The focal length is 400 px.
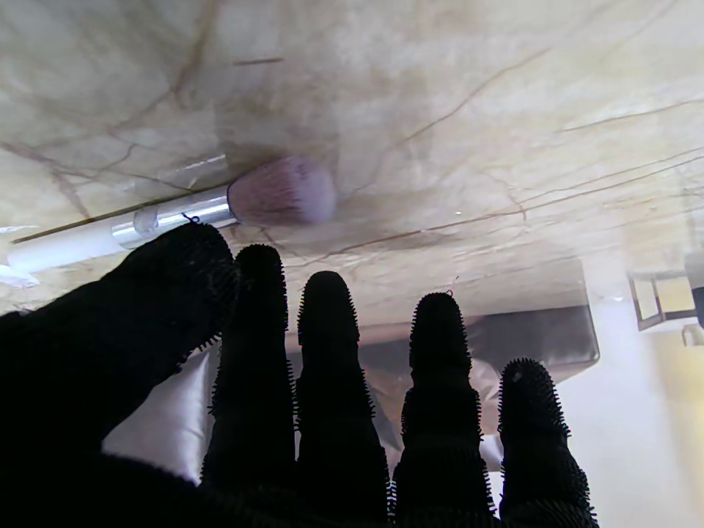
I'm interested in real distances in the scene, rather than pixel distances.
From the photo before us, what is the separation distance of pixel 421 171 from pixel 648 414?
624 millimetres

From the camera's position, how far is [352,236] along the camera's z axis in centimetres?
16.7

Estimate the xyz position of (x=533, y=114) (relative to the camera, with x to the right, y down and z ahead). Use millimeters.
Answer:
(41, -34, 91)

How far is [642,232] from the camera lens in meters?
0.205

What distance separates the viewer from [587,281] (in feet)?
1.193

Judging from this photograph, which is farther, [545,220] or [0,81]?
[545,220]

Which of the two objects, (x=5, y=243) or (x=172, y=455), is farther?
(x=172, y=455)

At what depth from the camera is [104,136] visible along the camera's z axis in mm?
85

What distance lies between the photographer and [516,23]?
65 mm

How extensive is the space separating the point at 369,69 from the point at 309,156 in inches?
1.29

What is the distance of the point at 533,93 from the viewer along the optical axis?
84mm

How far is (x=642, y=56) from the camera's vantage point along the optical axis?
7.6 cm

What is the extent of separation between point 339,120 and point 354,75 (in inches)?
0.54

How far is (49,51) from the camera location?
0.063 metres

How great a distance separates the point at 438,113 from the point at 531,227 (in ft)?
0.358

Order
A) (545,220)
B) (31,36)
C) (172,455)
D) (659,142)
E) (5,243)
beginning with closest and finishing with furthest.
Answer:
(31,36) < (659,142) < (5,243) < (545,220) < (172,455)

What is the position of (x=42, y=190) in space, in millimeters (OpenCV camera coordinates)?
(-81, -19, 106)
